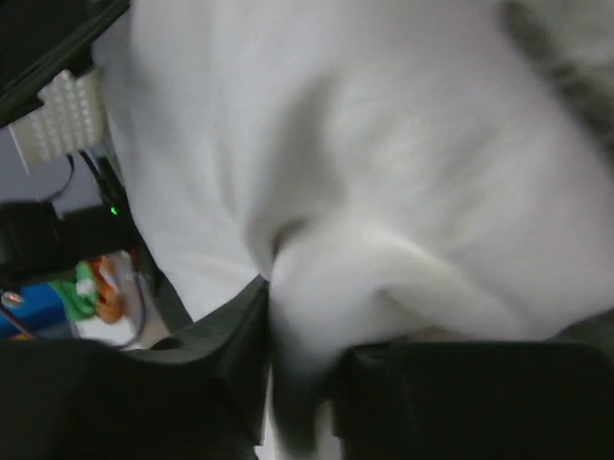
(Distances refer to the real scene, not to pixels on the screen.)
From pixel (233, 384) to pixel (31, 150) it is 17.2 inches.
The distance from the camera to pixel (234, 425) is 2.8 inches.
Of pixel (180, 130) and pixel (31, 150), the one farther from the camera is pixel (31, 150).
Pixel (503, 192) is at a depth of 2.9 inches.
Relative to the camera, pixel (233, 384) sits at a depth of 2.7 inches.
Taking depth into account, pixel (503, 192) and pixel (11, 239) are 17.8 inches apart.
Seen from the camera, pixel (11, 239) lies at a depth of 14.6 inches.
